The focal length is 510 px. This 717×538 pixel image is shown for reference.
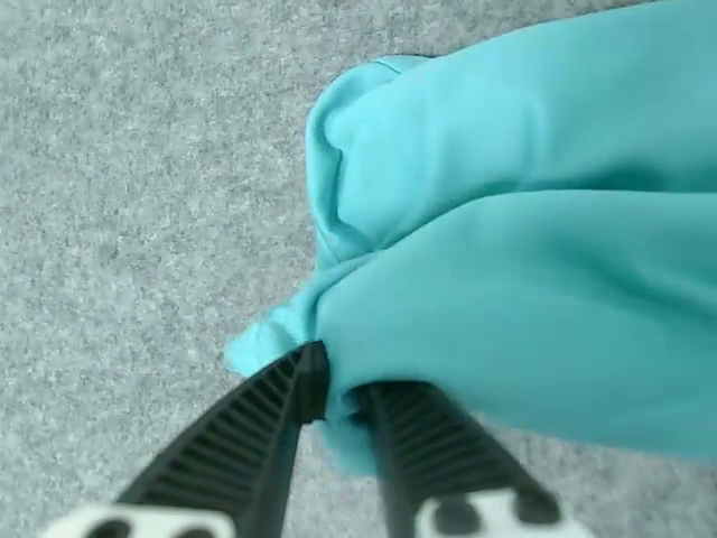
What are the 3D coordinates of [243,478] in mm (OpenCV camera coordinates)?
(-18, 36, 87)

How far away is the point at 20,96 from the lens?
20.3cm

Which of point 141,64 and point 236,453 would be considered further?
point 141,64

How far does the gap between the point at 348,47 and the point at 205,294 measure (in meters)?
0.103

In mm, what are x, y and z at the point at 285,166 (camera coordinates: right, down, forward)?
(-22, -35, 181)

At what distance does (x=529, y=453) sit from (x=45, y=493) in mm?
198

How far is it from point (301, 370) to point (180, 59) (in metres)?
0.131

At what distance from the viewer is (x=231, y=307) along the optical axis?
7.60 inches

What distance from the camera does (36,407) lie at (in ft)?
0.701

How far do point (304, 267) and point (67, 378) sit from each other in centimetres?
11.1

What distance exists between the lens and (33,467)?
217 millimetres

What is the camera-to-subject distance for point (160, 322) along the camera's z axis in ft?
0.653

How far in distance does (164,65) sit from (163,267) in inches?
2.94

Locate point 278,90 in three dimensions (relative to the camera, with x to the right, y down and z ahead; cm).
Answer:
(-2.5, -6.1, 18.0)

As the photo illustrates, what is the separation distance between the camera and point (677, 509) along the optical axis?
0.166 meters

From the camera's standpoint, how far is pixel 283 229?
18.6 centimetres

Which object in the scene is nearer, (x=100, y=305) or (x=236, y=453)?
(x=236, y=453)

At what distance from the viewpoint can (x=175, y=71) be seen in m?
0.188

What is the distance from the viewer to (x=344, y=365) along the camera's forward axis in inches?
4.93

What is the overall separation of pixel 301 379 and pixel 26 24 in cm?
18.8

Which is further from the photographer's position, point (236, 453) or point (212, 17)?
point (212, 17)
